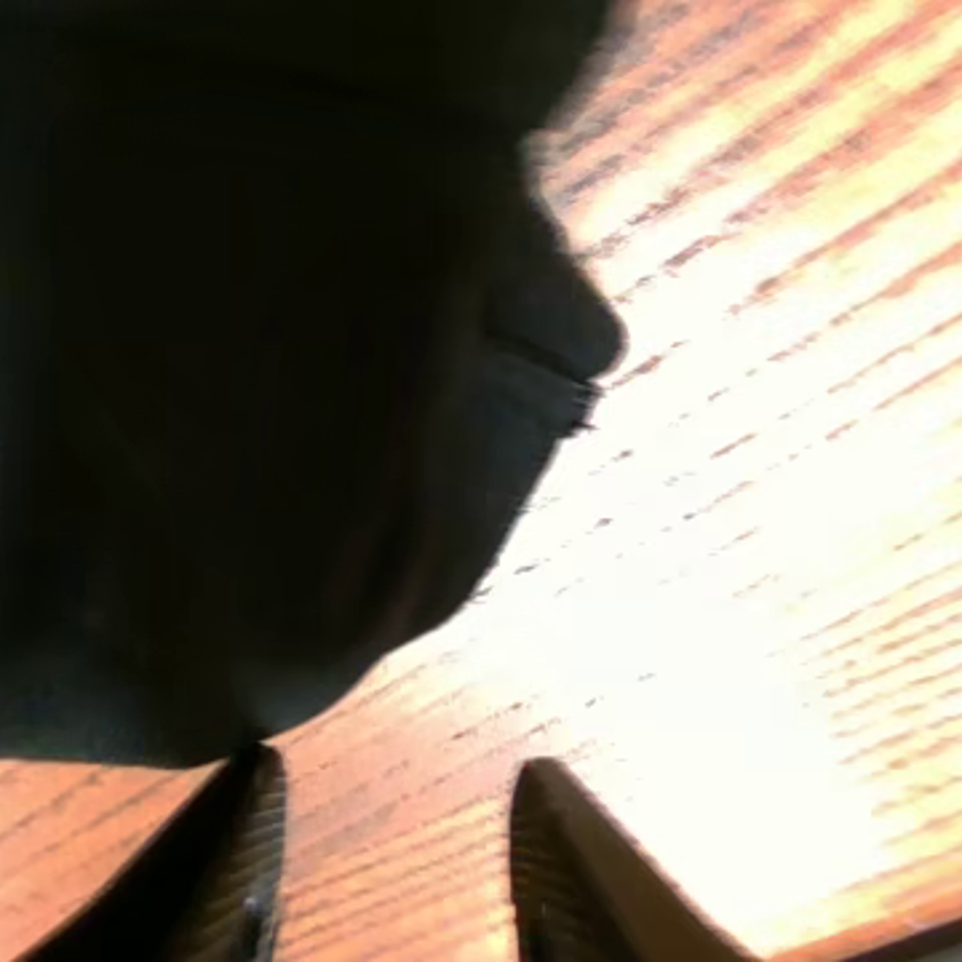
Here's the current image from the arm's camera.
Give the along-axis distance from the fingertip plane to the dark fabric at [84, 338]. A rough figure will do.

About 1 centimetre, forward only.

With depth held fixed, what translation aligns the gripper with the dark fabric at [84, 338]? A rough figure will do.

Needs 3 centimetres to the left and 5 centimetres up to point at the dark fabric at [84, 338].

